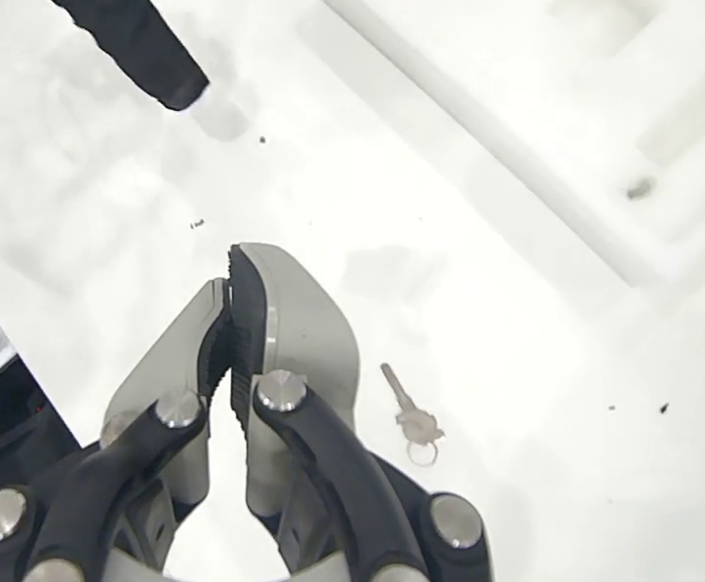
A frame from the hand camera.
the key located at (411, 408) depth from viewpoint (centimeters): 35.5
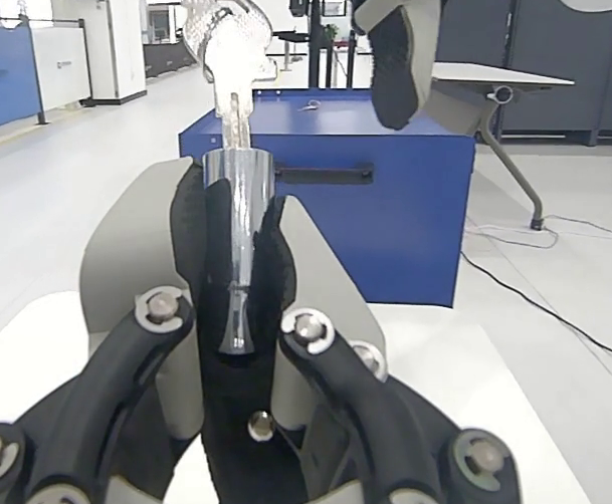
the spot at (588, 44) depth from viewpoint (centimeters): 380.7
